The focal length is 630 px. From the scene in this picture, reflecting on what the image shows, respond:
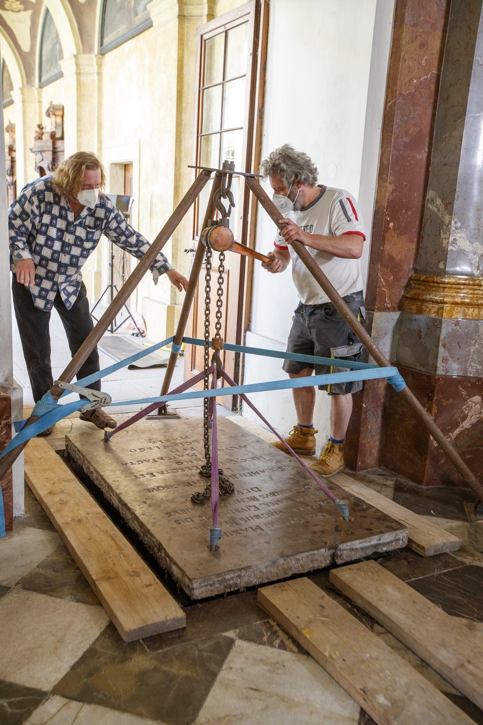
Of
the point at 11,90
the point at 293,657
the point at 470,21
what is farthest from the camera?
the point at 11,90

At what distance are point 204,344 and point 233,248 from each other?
1.61 ft

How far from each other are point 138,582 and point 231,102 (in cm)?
397

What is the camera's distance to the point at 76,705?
172 cm

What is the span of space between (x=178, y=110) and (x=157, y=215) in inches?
49.4

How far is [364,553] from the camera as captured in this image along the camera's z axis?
2584mm

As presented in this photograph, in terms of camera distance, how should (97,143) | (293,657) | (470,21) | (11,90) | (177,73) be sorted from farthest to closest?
(11,90) > (97,143) > (177,73) > (470,21) > (293,657)

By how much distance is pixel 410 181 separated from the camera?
11.2 feet

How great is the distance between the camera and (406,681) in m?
1.83

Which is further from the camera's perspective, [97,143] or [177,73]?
[97,143]

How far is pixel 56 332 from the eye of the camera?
7629mm

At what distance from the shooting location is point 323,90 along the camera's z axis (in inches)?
149

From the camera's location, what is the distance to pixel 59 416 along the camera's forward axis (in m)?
2.30

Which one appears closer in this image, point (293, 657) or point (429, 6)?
point (293, 657)

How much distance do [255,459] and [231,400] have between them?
1662 mm

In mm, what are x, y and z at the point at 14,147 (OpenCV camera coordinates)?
(-5639, -5339, 15516)

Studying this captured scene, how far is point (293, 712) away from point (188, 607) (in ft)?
1.97

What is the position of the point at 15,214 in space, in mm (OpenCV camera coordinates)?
(-1256, -822, 3471)

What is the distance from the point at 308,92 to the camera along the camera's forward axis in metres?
3.91

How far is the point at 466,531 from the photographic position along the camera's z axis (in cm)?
295

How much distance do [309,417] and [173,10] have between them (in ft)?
17.2

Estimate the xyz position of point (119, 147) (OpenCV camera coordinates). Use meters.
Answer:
(-1.72, -3.04, 8.84)
